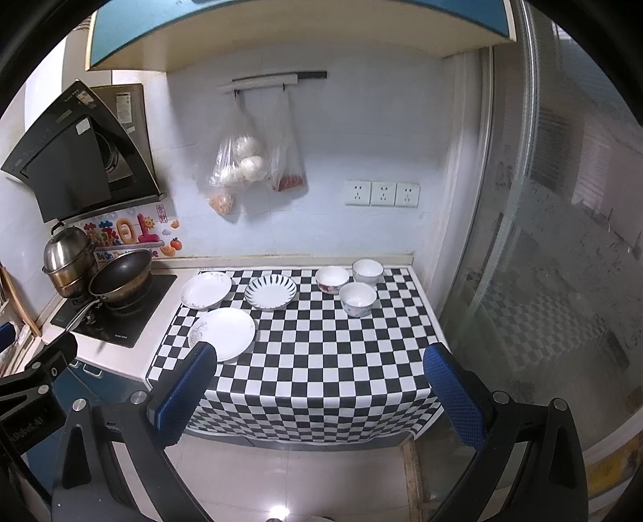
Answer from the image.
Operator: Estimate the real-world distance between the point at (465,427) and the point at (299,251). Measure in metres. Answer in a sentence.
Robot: The Euclidean distance from the point at (465,427) to the point at (299,251) measures 0.913 metres.
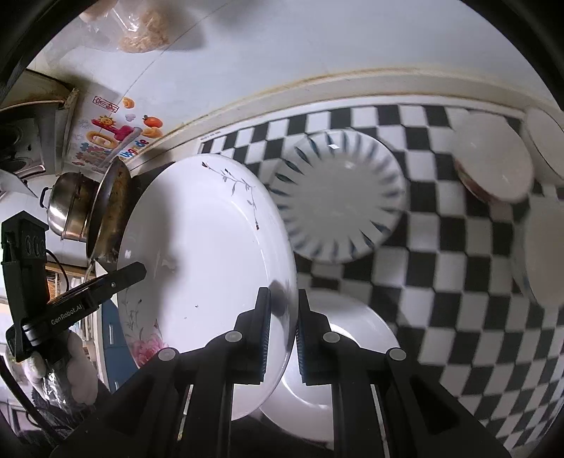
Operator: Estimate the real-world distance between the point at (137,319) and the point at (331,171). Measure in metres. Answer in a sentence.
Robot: The Euclidean distance from the point at (137,319) to the point at (331,171) measures 0.304 metres.
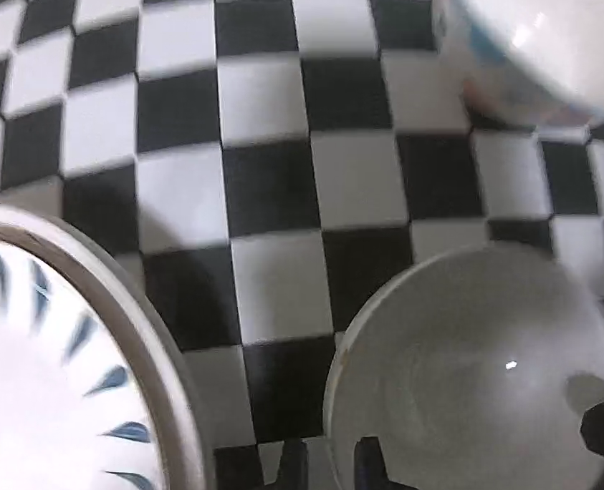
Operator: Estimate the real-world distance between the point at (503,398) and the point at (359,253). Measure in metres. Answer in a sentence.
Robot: The Euclidean distance from the point at (503,398) to the point at (359,253) measures 0.092 metres.
